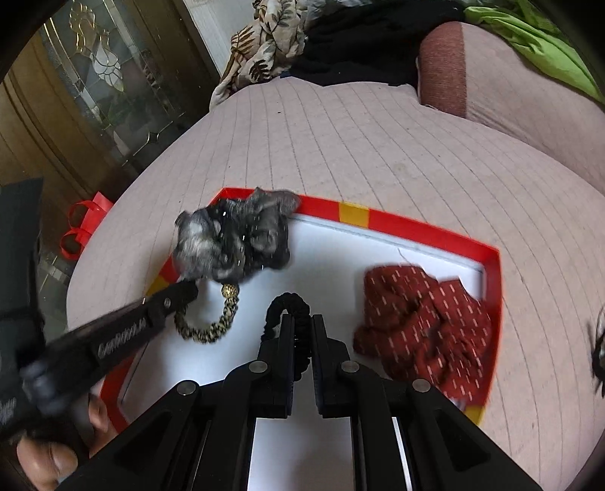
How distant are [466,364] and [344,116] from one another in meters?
0.367

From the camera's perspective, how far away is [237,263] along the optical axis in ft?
0.535

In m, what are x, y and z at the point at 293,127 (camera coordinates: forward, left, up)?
(0.332, 0.009, 0.217)

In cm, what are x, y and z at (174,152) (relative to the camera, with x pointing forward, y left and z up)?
(44.1, 28.8, 25.1)

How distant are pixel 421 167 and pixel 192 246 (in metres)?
0.249

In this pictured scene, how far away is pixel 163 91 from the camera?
2.047 ft

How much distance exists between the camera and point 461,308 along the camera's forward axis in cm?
11.3

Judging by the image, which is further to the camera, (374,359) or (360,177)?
(360,177)

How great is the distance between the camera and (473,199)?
0.611ft

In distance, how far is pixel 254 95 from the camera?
0.469m

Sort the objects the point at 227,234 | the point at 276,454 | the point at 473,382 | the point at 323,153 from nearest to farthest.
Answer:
the point at 473,382 → the point at 276,454 → the point at 227,234 → the point at 323,153

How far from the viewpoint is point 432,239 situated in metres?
0.156

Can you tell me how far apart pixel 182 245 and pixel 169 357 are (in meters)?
0.100

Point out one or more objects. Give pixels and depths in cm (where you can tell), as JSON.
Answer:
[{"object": "red dotted scrunchie", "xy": [424, 329], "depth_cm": 11.6}, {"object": "bolster", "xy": [442, 68]}, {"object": "grey scrunchie", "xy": [235, 238], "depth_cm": 16.5}, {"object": "red-rimmed tray", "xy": [424, 227], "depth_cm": 15.4}, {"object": "black coiled hair tie", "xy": [289, 304]}, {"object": "gold bead", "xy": [230, 291], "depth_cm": 18.3}]

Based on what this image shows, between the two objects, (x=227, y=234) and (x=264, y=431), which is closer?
(x=264, y=431)

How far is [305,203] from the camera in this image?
0.197m

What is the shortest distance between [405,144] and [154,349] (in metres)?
0.370

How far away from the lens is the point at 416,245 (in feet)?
0.548
